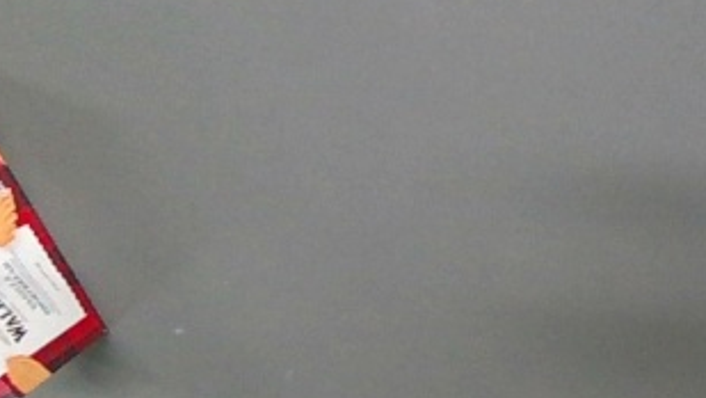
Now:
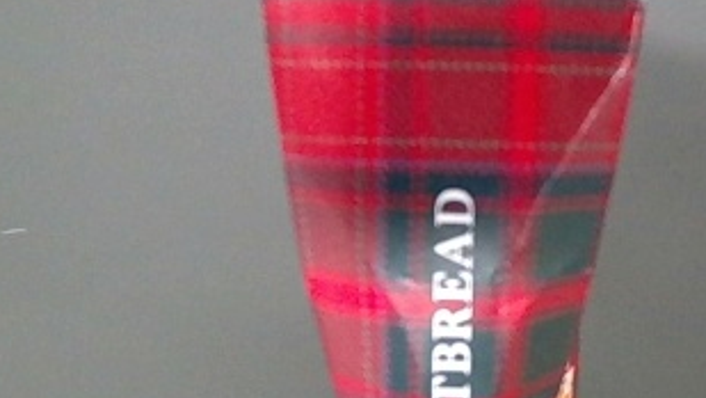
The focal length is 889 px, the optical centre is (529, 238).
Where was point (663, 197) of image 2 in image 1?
[492, 210]
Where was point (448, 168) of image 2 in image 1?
moved
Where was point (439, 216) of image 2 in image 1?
out of view
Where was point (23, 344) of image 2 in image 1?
out of view
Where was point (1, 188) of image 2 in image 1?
out of view
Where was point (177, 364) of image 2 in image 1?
out of view
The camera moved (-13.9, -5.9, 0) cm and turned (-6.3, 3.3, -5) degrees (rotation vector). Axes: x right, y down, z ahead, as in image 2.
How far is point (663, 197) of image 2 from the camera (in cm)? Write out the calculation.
Match in image 1: (492, 210)
Lens distortion: small
Corrected for the turn = (492, 210) rotated by (6.3, -3.3, 5) degrees = (447, 106)
Parallax in x = 447 - 663 = -216 px
Pixels from centre = 447 - 529 = -82 px
Depth = (focal length × move right - pixels from centre × move ahead) / parallax = (889 × (-13.9) - (-82) × 0) / (-216) = (-12357.1 - 0) / (-216) = -12357.1 / (-216) = 57.2 cm
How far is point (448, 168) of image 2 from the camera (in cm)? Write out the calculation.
Match in image 1: it moved, so can't triangulate
Estimated depth ≈ 9.1 cm
